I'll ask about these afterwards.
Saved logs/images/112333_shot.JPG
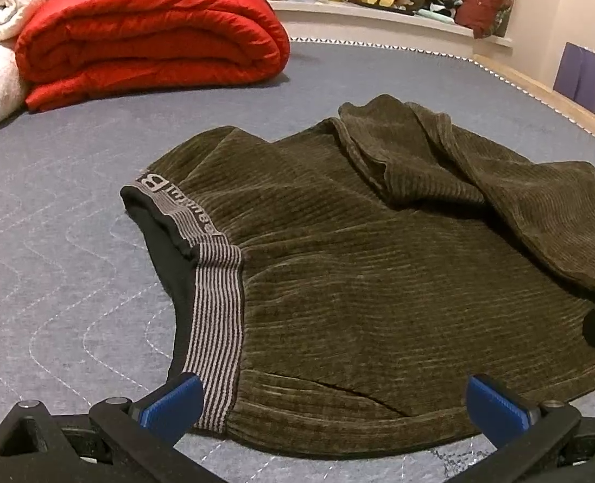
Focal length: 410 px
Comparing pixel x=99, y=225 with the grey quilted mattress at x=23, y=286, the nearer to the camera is the grey quilted mattress at x=23, y=286.
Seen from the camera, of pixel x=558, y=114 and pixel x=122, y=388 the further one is pixel x=558, y=114.
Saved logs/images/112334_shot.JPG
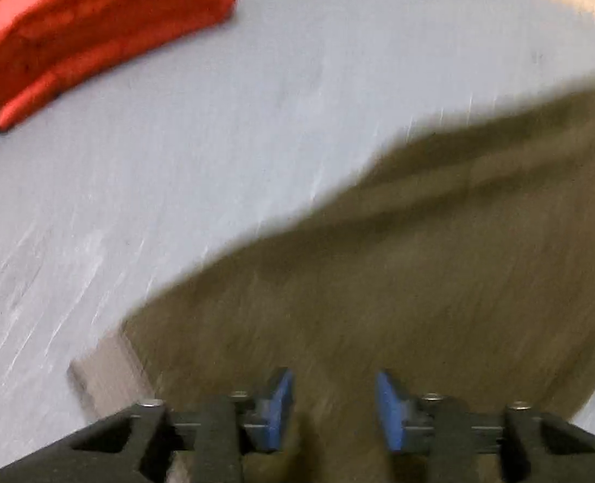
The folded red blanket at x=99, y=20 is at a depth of 27.1 inches.
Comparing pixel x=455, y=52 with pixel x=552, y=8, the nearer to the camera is pixel x=455, y=52.
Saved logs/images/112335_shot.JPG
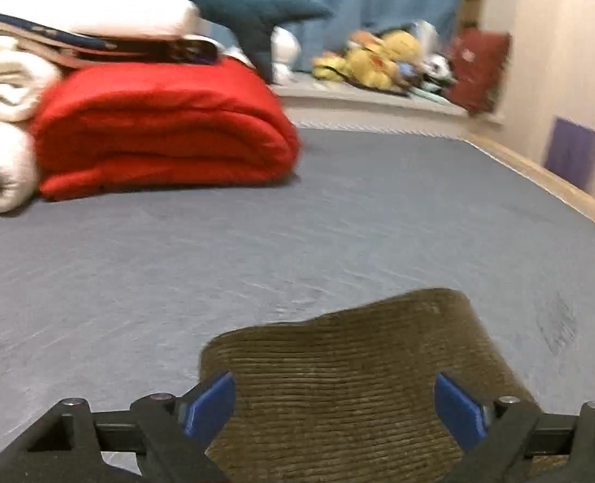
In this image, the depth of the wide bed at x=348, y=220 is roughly 23.8 inches.
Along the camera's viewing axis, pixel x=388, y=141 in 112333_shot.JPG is 21.9 inches out.
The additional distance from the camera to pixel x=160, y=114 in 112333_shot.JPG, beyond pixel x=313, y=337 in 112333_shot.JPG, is 16.1 inches.
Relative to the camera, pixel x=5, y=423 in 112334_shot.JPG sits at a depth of 8.5 inches.
